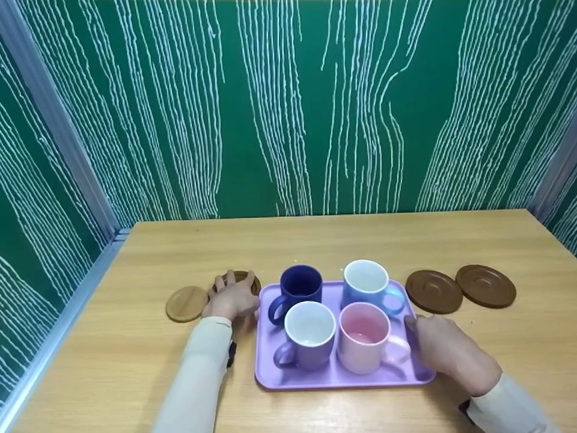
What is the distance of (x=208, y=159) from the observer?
0.80m

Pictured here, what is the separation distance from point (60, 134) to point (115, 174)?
147 mm

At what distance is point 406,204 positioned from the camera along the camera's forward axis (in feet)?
2.95

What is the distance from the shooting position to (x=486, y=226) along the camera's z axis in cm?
84.6

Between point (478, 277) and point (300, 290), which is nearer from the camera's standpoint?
point (300, 290)

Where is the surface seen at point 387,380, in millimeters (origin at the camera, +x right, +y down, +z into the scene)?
(165, 272, 530)

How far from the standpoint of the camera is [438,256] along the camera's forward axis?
2.465 ft

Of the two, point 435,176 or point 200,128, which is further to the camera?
point 435,176

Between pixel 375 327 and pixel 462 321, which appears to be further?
pixel 462 321

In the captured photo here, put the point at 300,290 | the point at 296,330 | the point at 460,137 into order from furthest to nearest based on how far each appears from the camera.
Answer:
the point at 460,137
the point at 300,290
the point at 296,330

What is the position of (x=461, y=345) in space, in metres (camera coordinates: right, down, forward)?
(0.249, 0.185, 0.465)

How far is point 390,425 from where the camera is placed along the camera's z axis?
484mm

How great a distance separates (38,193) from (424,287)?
853mm

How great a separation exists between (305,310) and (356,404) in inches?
6.46

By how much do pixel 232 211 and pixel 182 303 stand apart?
0.32 meters

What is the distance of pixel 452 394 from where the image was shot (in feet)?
1.65

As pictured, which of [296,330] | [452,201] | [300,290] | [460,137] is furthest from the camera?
[452,201]

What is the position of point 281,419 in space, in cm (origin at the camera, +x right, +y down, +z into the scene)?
(-1.1, 31.4, 49.0)

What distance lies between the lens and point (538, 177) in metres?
0.85

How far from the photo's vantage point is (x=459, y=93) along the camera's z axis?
71.1 cm

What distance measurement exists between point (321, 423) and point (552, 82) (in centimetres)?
82.8

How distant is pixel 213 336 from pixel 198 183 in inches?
18.63

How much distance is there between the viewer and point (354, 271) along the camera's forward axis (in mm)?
596
